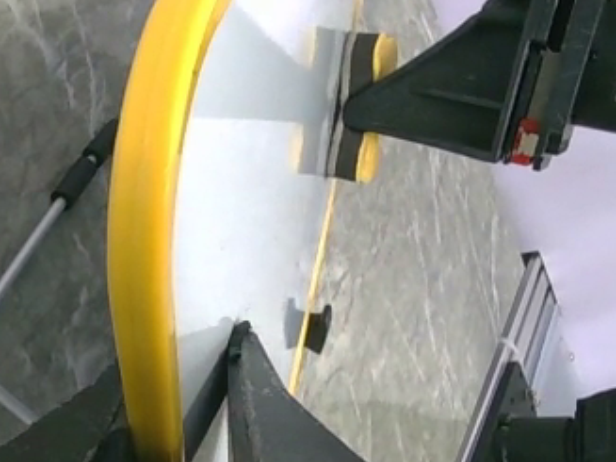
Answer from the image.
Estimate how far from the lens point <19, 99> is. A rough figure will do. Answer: 12 inches
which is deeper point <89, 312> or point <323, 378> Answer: point <323, 378>
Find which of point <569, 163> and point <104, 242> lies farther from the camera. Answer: point <569, 163>
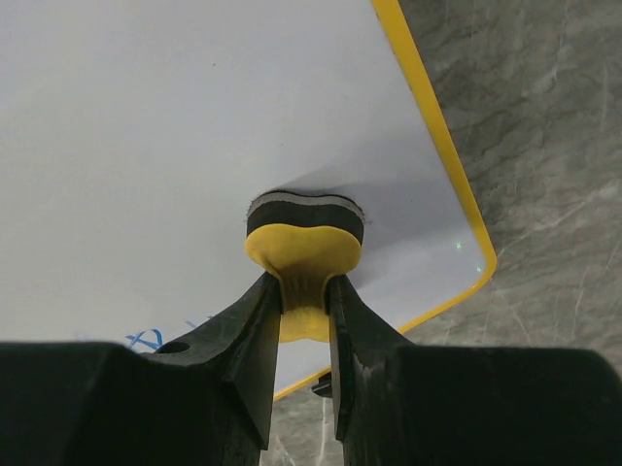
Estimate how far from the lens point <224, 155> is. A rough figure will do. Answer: 6 inches
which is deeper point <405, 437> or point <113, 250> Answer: point <113, 250>
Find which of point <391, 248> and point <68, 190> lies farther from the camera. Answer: point <391, 248>
